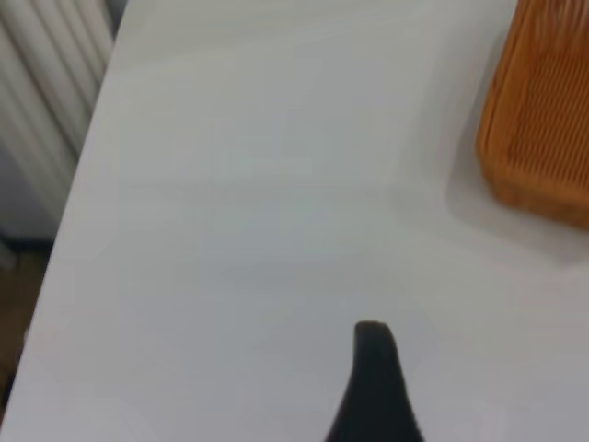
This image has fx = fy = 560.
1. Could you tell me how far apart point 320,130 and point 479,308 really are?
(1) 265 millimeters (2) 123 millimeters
1
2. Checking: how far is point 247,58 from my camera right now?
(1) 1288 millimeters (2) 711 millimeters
2
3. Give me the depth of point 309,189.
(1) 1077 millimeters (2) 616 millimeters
2
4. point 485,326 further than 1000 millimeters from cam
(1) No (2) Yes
1
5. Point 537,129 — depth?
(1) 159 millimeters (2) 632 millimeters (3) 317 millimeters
2
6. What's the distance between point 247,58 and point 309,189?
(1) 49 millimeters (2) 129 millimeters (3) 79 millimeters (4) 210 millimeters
4
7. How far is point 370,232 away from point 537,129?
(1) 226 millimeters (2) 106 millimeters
1
